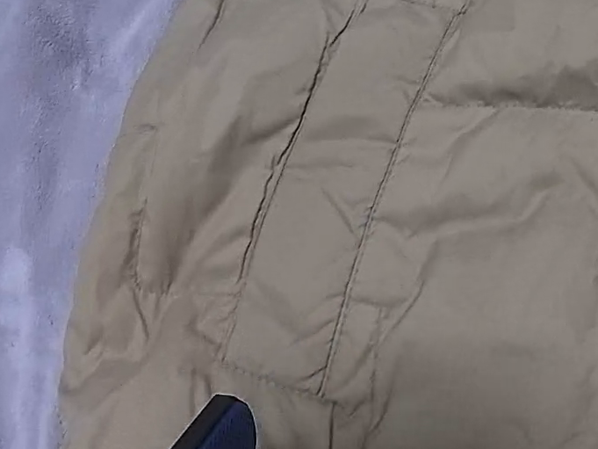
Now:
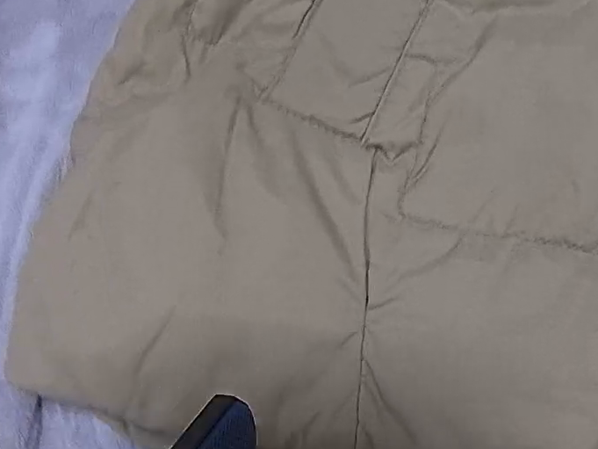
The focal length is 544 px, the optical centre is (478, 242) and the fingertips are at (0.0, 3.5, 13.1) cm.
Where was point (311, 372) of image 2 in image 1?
out of view
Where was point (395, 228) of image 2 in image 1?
out of view
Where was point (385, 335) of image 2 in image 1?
out of view
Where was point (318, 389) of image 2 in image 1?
out of view
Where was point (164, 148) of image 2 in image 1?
[136, 427]
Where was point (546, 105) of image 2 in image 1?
[499, 343]
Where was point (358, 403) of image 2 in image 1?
out of view
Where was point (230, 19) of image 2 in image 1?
[175, 265]
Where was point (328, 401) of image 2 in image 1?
out of view
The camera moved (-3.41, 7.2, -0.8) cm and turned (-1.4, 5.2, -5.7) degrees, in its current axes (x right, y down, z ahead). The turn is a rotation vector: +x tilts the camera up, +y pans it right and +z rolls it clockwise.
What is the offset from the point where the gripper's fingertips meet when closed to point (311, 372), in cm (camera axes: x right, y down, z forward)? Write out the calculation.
Same point in image 1: out of view, so can't triangulate
Depth by eye ~ 14.2 cm
Right of the camera ~ -4.6 cm
Down from the camera ~ 3.6 cm
Offset = (right, down, depth) - fingertips = (-4.6, 3.6, 14.2) - (0.0, 3.5, 13.1) = (-4.6, 0.1, 1.1) cm
Between the fingers? maybe
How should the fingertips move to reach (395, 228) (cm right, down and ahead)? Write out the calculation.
Same point in image 1: out of view, so can't triangulate
Depth by eye ~ 16.0 cm
Right of the camera = (x - centre x) * depth / focal length = (395 - 478) * 16.0 / 544 = -2.4 cm
Down from the camera = (y - centre y) * depth / focal length = (228 - 242) * 16.0 / 544 = -0.4 cm
Offset = (right, down, depth) - fingertips = (-2.4, -0.4, 16.0) - (0.0, 3.5, 13.1) = (-2.4, -3.9, 2.9) cm
Between the fingers? no
